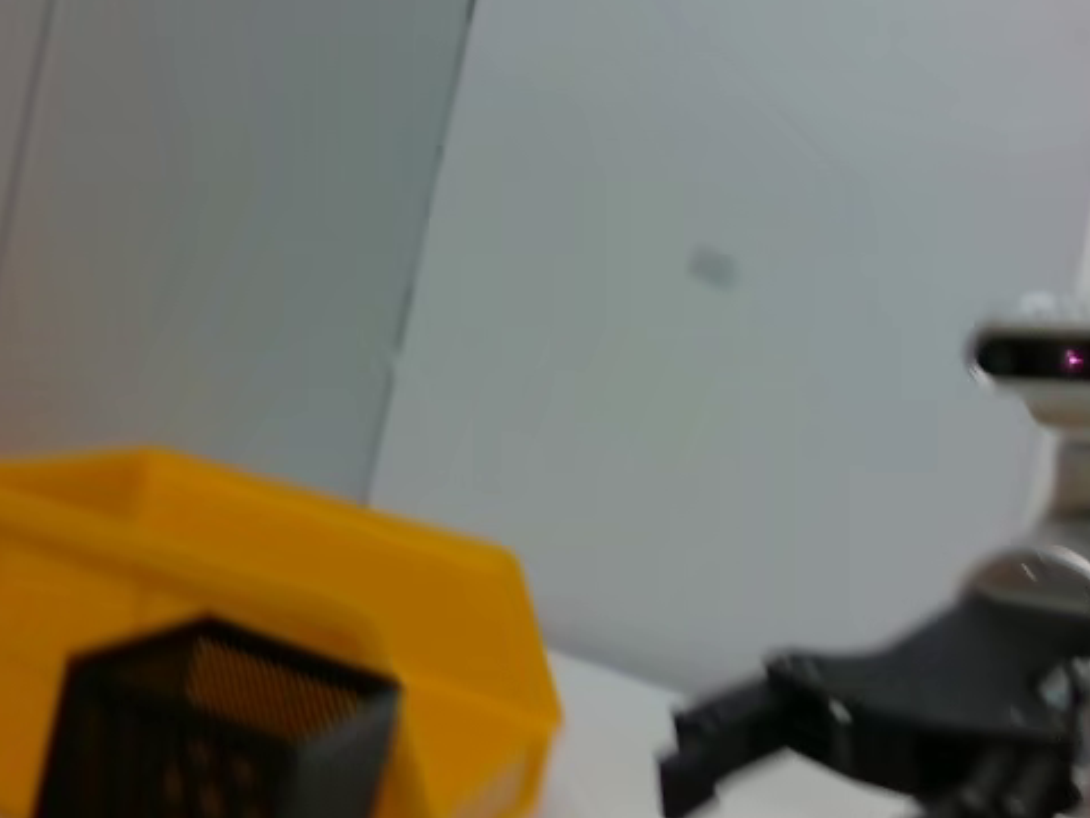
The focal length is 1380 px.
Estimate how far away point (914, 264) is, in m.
0.830
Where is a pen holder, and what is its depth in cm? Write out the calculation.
Pixel: (200, 737)
Edges: (53, 727), (393, 727)
Size in the image = 393 - 53 = 340 px
True size ≈ 9.4 cm
Distance from the camera = focal length · true size / size in the image = 1380 · 9.4 / 340 = 38.2 cm
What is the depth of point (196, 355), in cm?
71.9
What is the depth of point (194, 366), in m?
0.719
